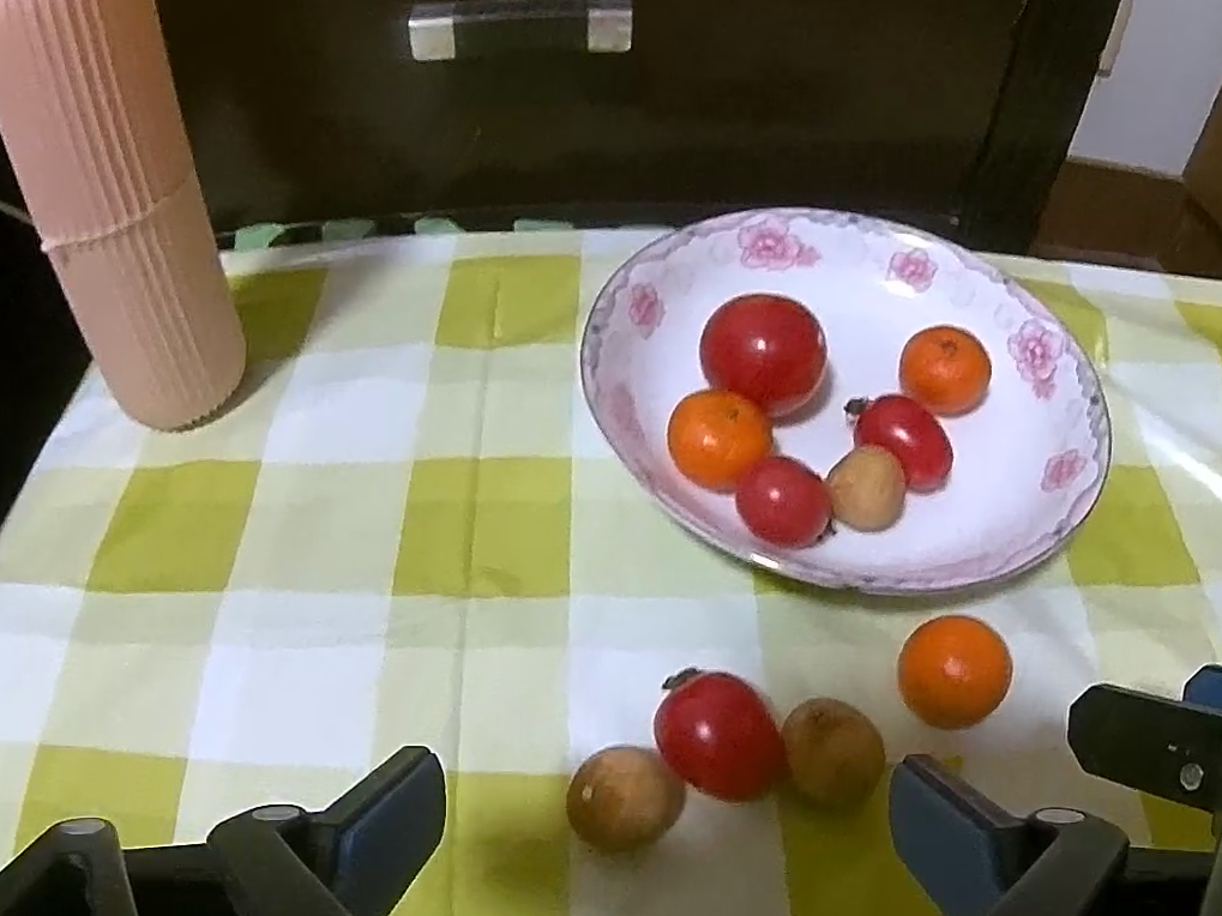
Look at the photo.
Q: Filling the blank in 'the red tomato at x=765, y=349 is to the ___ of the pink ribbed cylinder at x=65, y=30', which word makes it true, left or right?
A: Right.
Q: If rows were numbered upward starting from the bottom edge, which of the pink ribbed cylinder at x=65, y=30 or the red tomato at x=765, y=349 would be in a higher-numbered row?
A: The pink ribbed cylinder.
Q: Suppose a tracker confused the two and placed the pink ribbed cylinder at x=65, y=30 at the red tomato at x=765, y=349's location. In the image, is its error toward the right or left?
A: Right.
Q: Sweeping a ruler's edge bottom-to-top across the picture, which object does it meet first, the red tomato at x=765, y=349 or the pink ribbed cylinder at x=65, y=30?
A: The red tomato.
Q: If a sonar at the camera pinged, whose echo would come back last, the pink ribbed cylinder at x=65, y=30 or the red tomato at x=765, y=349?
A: The red tomato.
